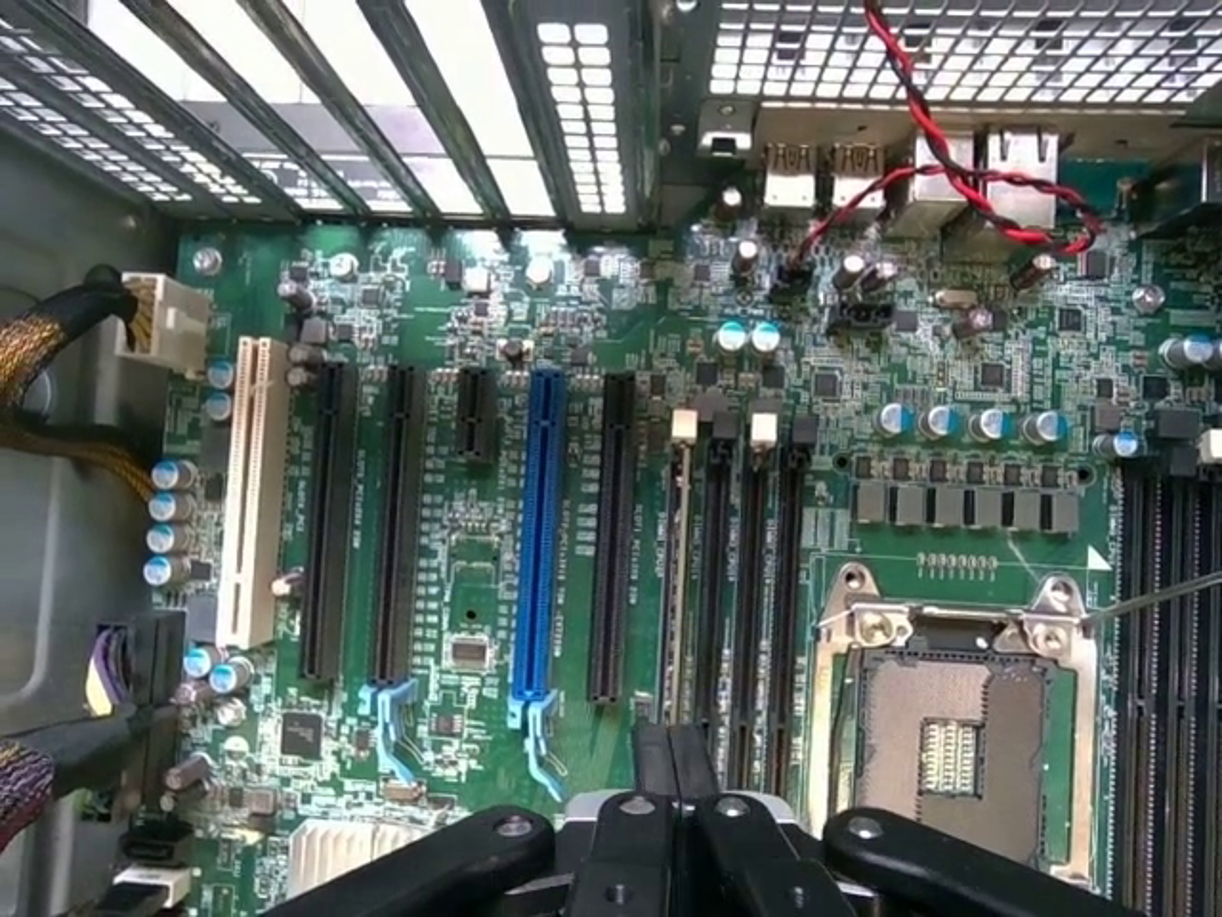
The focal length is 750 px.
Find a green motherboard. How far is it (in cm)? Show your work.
Location: (909, 514)
Endpoints: (277, 570), (1114, 570)
Span in pixels = 1114 - 277 = 837 px
Actual span: about 23.6 cm
Distance = focal length * actual span / span in pixels = 750 * 23.6 / 837 = 21.1 cm
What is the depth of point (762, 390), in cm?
21.4
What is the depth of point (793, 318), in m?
0.214
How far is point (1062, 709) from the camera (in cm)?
20.4
